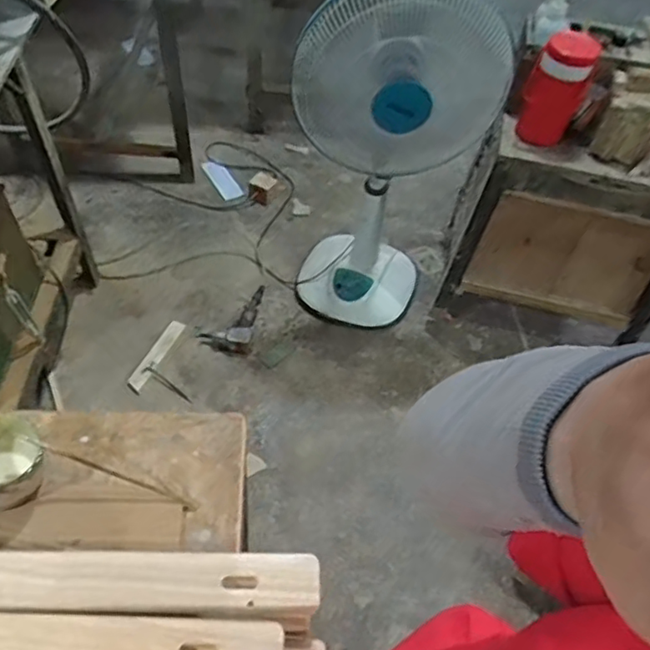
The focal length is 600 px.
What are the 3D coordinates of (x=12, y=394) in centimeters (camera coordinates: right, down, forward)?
(-69.0, 15.3, 129.0)

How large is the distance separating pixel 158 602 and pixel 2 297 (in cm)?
106.3

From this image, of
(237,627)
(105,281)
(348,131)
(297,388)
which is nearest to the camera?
(237,627)

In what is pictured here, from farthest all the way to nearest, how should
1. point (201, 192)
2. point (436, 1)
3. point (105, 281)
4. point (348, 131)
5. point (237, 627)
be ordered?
1. point (201, 192)
2. point (105, 281)
3. point (348, 131)
4. point (436, 1)
5. point (237, 627)

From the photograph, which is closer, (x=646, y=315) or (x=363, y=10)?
(x=363, y=10)

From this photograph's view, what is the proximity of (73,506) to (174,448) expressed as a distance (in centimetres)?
11.6

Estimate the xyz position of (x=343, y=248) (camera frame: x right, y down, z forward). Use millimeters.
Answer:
(57, -242, 1923)

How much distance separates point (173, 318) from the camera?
1783mm

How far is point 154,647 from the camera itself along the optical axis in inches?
17.11

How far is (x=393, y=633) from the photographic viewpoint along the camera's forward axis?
1.30 m

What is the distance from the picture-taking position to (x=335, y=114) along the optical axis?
57.69 inches

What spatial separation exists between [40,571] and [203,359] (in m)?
1.20

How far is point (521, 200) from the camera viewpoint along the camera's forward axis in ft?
4.92

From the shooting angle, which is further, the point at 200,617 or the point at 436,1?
the point at 436,1

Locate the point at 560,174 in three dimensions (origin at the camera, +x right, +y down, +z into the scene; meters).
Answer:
(0.553, -0.352, 1.457)

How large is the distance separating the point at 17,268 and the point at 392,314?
1041 millimetres

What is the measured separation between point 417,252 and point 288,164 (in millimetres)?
622

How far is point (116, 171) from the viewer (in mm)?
2188

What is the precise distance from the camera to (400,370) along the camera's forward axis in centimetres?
176.0

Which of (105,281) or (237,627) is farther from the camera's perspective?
(105,281)

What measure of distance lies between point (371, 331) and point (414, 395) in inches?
9.76

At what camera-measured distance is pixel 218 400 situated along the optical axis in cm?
161.8

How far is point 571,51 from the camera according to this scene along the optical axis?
1.41 meters
